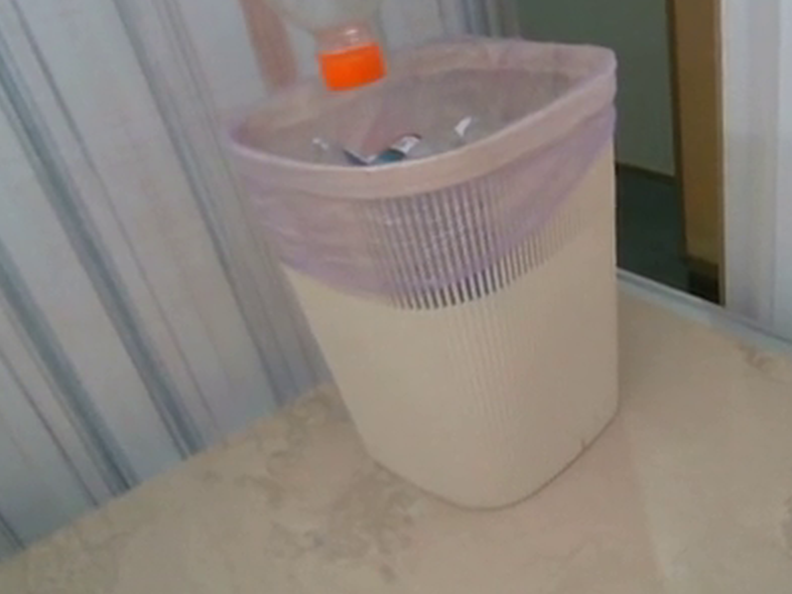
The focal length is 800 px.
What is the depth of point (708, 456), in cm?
64.7
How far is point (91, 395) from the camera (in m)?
0.76
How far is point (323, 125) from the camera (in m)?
0.64
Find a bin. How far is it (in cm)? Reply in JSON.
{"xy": [452, 272], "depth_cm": 50.6}
